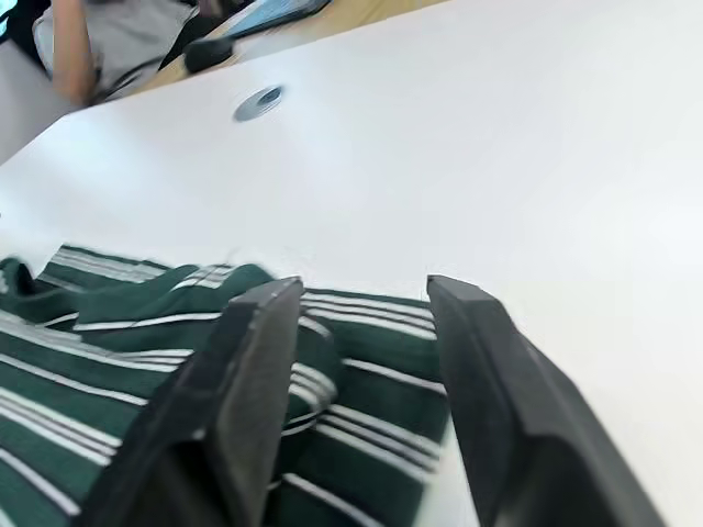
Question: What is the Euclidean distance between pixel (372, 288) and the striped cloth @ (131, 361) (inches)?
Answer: About 5.1in.

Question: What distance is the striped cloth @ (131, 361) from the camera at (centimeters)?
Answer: About 17.0cm.

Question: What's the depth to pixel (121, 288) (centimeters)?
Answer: About 21.7cm.

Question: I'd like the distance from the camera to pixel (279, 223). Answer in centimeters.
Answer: About 20.6cm.

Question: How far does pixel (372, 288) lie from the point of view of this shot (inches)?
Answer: About 5.8in.

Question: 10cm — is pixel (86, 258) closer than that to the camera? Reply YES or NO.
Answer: NO.

